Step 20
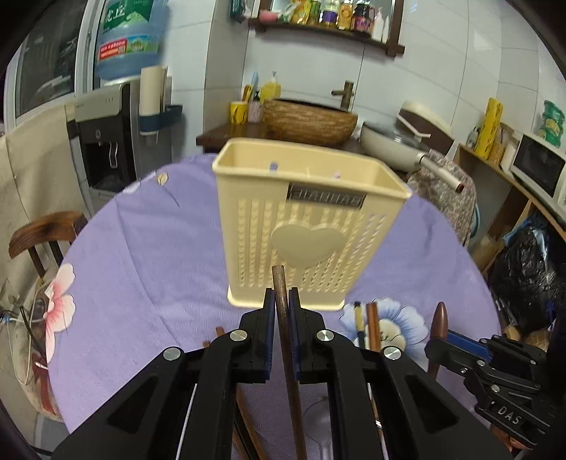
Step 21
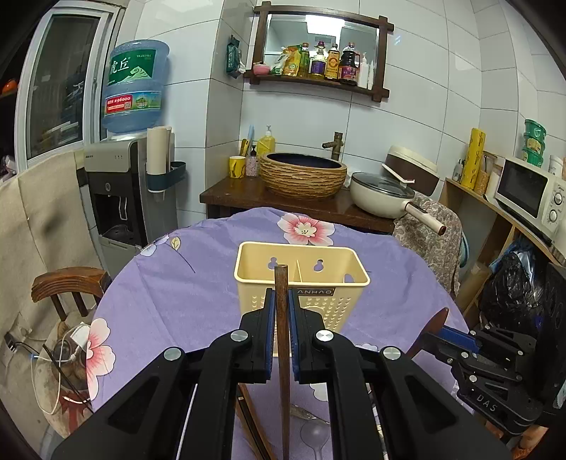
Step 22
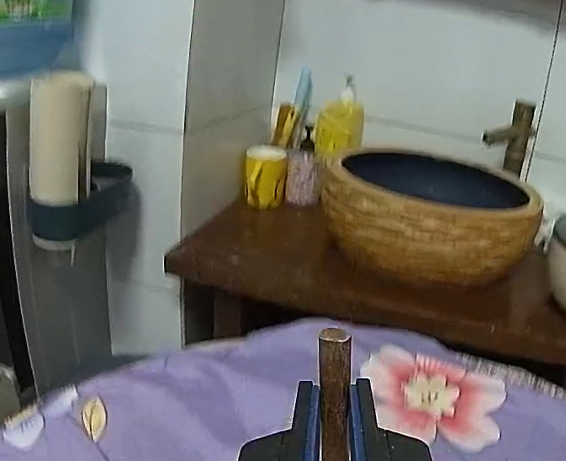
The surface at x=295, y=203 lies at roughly 42.3 inches from the camera.
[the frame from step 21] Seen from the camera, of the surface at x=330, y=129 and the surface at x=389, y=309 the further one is the surface at x=330, y=129.
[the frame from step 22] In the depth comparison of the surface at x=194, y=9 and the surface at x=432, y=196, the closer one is the surface at x=194, y=9.
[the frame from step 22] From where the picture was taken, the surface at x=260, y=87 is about 42.7 inches away.
